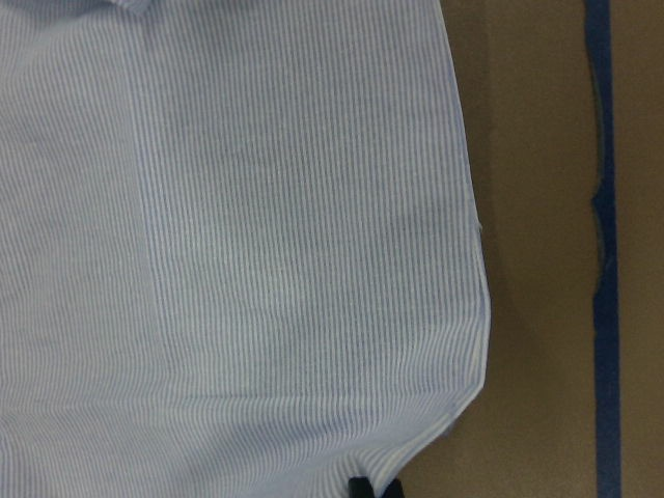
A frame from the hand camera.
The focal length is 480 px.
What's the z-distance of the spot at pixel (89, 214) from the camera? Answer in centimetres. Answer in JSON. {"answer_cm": 23.6}
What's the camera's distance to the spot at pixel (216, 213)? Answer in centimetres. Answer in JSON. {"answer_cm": 22.7}
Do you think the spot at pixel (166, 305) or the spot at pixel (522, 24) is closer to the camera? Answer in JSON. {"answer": "spot at pixel (522, 24)"}
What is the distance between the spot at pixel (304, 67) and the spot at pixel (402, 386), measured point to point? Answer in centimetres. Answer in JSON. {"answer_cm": 15.0}
